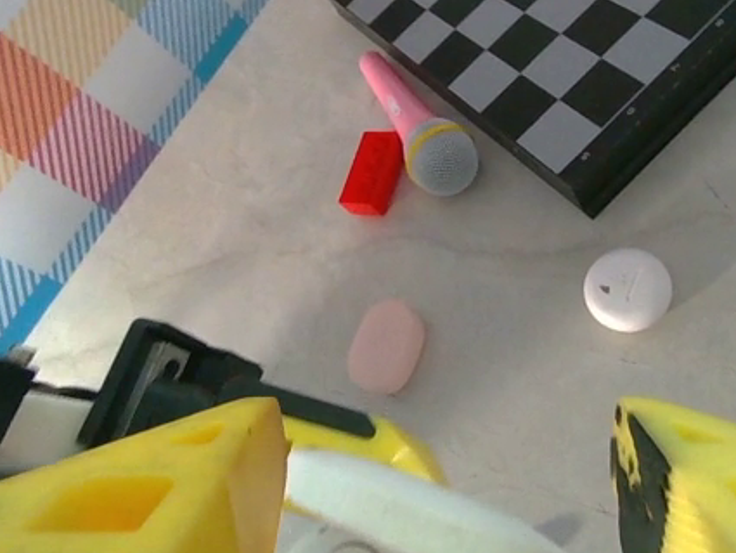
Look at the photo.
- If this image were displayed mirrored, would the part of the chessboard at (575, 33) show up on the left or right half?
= left
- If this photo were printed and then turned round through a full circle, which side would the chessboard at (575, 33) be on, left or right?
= right
